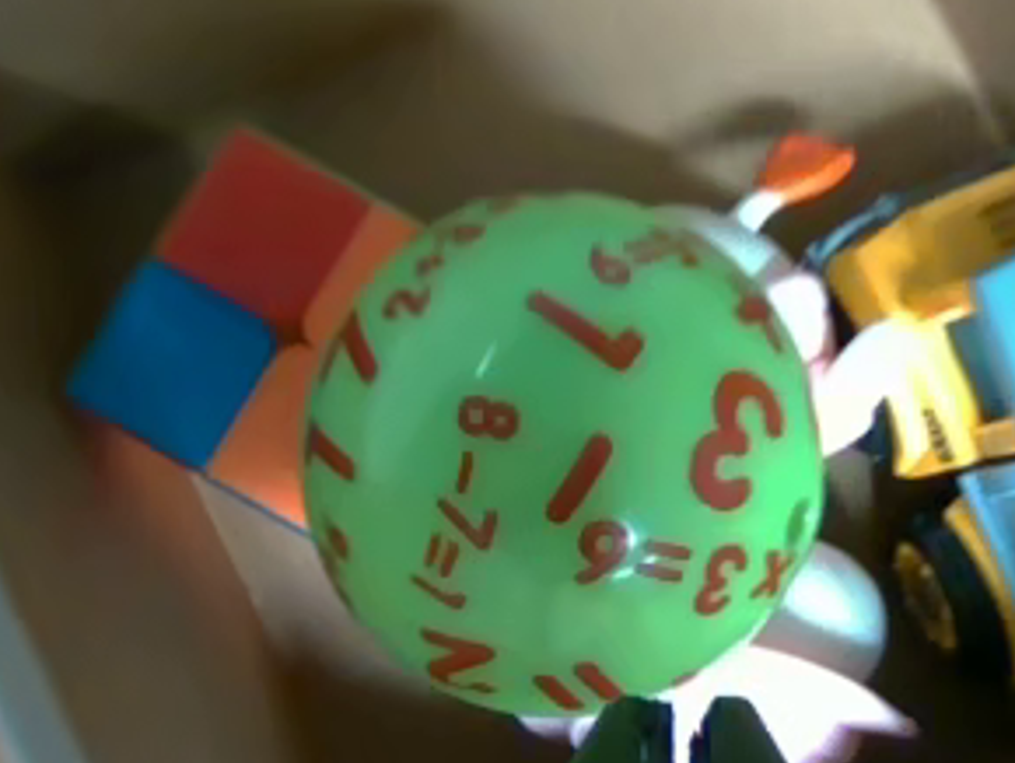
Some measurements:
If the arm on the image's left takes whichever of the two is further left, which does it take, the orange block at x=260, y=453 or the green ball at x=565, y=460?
The orange block.
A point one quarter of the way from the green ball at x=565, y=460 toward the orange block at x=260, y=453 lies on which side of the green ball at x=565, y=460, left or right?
Left.
